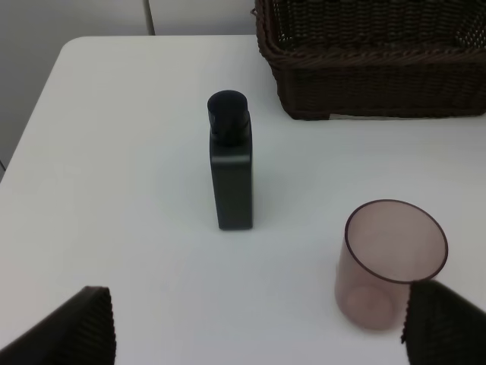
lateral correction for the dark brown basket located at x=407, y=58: right: 15.1 centimeters
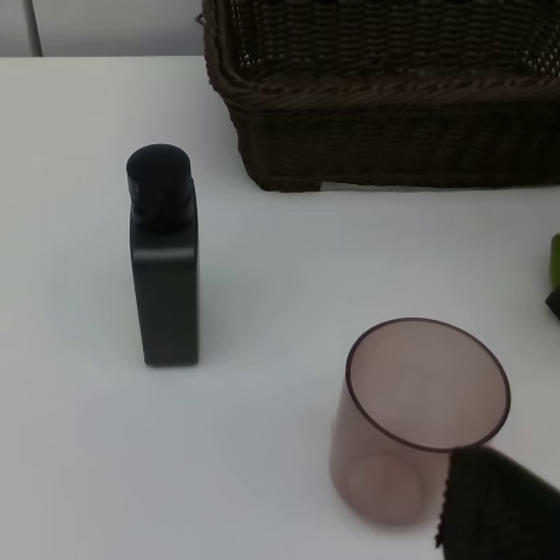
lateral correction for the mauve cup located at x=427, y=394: right: 11.1 centimeters
